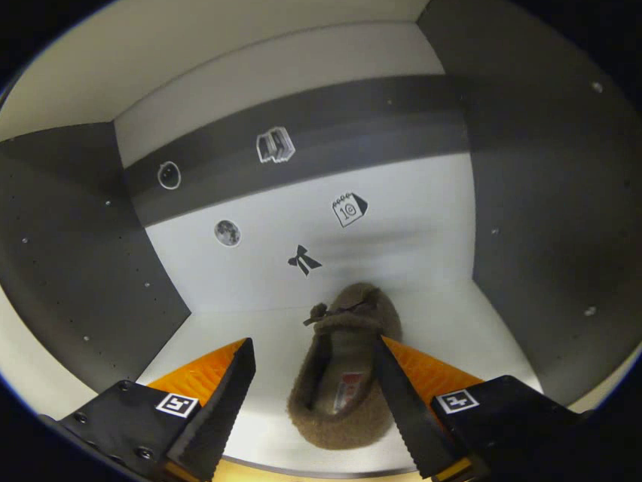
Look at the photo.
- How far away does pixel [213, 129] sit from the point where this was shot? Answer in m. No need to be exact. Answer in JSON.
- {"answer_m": 0.25}
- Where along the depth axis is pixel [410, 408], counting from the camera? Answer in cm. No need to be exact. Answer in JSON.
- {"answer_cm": 7}
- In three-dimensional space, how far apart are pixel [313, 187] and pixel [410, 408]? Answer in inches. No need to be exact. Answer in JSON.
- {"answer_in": 10}
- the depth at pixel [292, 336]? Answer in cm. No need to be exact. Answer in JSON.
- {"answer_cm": 30}
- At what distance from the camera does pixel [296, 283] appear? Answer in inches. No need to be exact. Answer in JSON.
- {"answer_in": 13}
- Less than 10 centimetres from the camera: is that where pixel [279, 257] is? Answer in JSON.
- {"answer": false}
